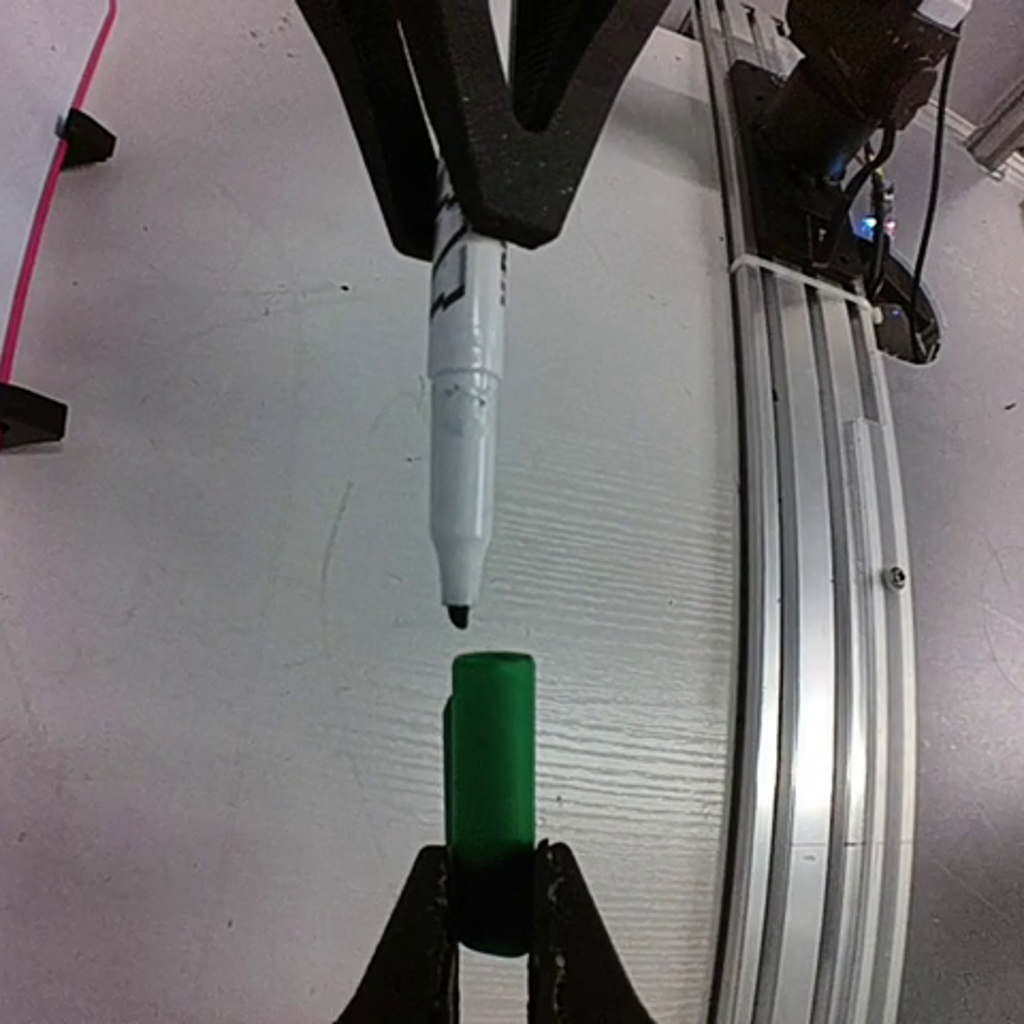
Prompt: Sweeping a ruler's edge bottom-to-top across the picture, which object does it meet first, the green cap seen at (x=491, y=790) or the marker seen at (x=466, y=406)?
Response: the green cap

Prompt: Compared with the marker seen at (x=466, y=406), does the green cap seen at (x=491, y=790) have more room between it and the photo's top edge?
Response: yes

